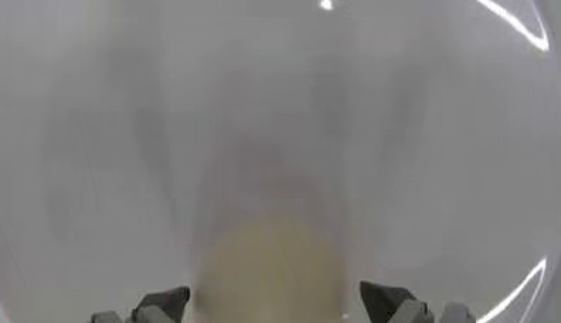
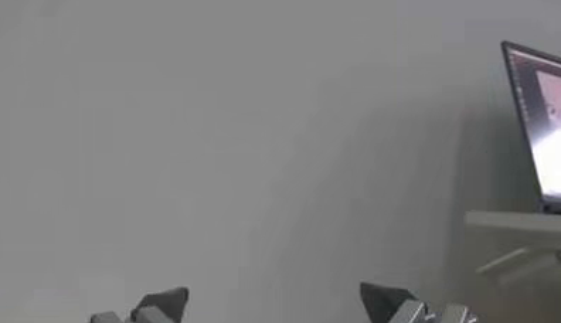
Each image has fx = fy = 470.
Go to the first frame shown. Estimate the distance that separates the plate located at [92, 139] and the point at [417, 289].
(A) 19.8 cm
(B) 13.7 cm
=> A
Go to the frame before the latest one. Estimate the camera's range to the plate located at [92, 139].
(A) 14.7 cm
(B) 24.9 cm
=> B
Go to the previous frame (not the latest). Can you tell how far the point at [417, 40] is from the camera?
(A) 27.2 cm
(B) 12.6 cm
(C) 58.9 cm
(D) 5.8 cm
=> A
